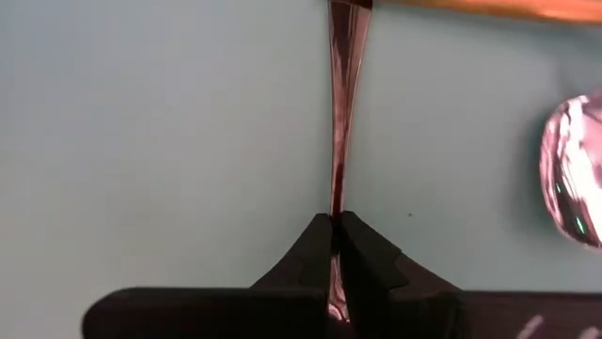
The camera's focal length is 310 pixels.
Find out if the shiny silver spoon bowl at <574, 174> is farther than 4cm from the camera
Yep

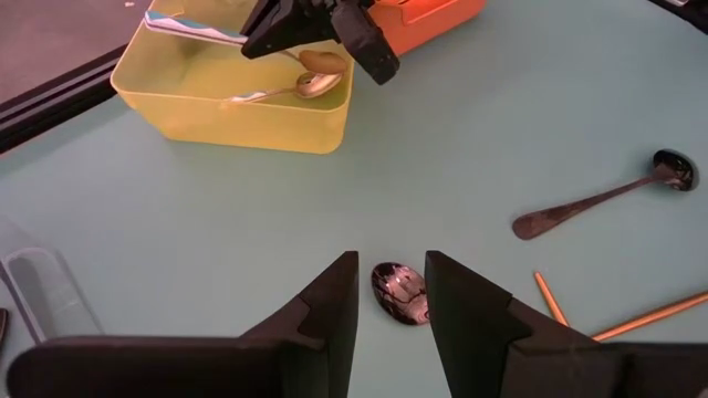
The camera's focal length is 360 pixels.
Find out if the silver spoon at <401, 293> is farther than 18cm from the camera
Yep

